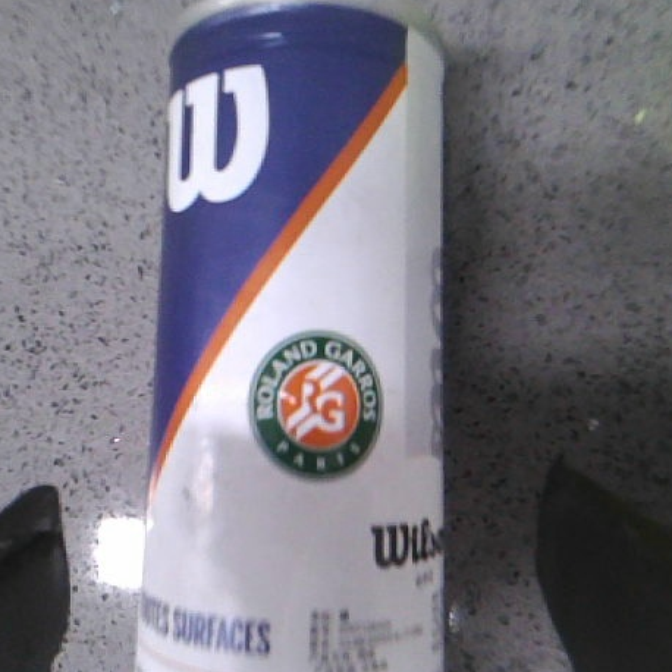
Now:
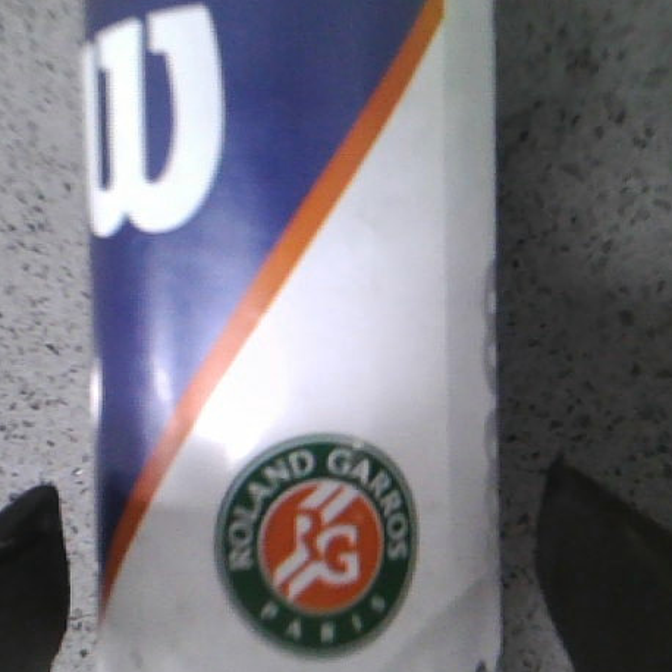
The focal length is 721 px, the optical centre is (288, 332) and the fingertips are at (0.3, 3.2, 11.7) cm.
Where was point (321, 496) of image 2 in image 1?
[320, 371]
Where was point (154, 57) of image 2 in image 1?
[226, 95]
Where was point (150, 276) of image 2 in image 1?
[211, 231]
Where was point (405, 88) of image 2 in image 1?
[382, 122]
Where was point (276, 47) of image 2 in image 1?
[303, 91]
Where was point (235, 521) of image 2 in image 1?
[262, 386]
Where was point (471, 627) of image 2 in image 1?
[419, 486]
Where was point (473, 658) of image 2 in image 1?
[420, 508]
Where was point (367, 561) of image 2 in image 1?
[349, 418]
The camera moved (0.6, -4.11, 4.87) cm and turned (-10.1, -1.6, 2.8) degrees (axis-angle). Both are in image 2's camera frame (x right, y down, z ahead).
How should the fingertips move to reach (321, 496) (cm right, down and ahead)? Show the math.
Match in image 1: (320, 371)
Lens distortion: small
Corrected for the turn = (320, 371) rotated by (10.1, 1.6, -2.8) degrees = (339, 241)
Disparity in y = 241 − 496 = -255 px
Pixels from centre = 241 − 332 = -91 px
Depth = (focal length × move down − pixels from centre × move ahead) ÷ disparity = (721 × (-4.11) − (-91) × 4.87) ÷ (-255) = (-2963.31 − (-443.17)) ÷ (-255) = -2520.14 ÷ (-255) = 9.9 cm
Right of the camera = (x − centre x) × depth ÷ focal length = (321 − 288) × 9.9 ÷ 721 = 0.5 cm
Down from the camera = (y − centre y) × depth ÷ focal length = (496 − 332) × 9.9 ÷ 721 = 2.3 cm
From the fingertips = (right, down, depth) − fingertips = (0.5, 2.3, 9.9) − (0.3, 3.2, 11.7) = (0.2, -0.9, -1.8) cm
Between the fingers? maybe
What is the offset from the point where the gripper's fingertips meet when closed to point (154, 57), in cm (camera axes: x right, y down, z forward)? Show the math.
Match in image 1: (226, 95)
Lens distortion: small
Corrected for the turn = (226, 95) rotated by (10.1, 1.6, -2.8) degrees = (227, -52)
Disparity in y = -52 − 57 = -109 px
Pixels from centre = -52 − 332 = -384 px
Depth = (focal length × move down − pixels from centre × move ahead) ÷ disparity = (721 × (-4.11) − (-384) × 4.87) ÷ (-109) = (-2963.31 − (-1870.08)) ÷ (-109) = -1093.23 ÷ (-109) = 10.0 cm
Right of the camera = (x − centre x) × depth ÷ focal length = (154 − 288) × 10.0 ÷ 721 = -1.9 cm
Down from the camera = (y − centre y) × depth ÷ focal length = (57 − 332) × 10.0 ÷ 721 = -3.8 cm
From the fingertips = (right, down, depth) − fingertips = (-1.9, -3.8, 10.0) − (0.3, 3.2, 11.7) = (-2.2, -7.0, -1.7) cm
Between the fingers? no
